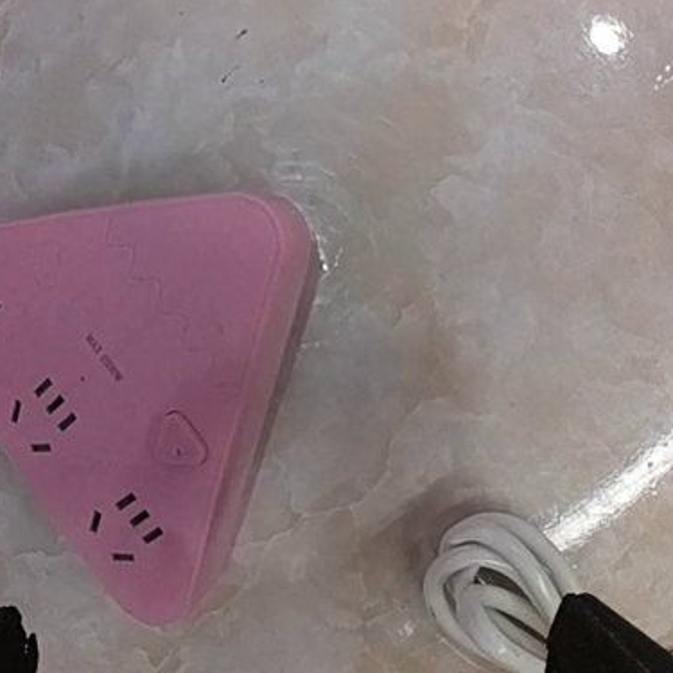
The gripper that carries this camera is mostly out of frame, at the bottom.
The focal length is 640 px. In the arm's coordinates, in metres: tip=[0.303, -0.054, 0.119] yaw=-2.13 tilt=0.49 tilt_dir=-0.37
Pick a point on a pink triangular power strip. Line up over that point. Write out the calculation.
Pink triangular power strip: at (112, 338)
Spot straight below the gripper: (319, 488)
Error right in the image ≈ -0.054 m
Error up in the image ≈ 0.051 m
Image right, in the arm's axes = (cos(yaw), sin(yaw)) = (cos(-2.13), sin(-2.13)) = (-0.531, -0.848)
Image up, in the arm's axes = (-sin(yaw), cos(yaw)) = (0.848, -0.531)
Move = error right × image right + error up × image up = -0.054 × (-0.531, -0.848) + 0.051 × (0.848, -0.531) = (0.072, 0.019) m
Target = tip + move = (0.303, -0.054) + (0.072, 0.019) = (0.375, -0.035) m
Length of the move = √(0.072² + 0.019²) = 0.074 m
Lined up before the move (within 0.02 m)? 0.074 ≥ 0.02, so no
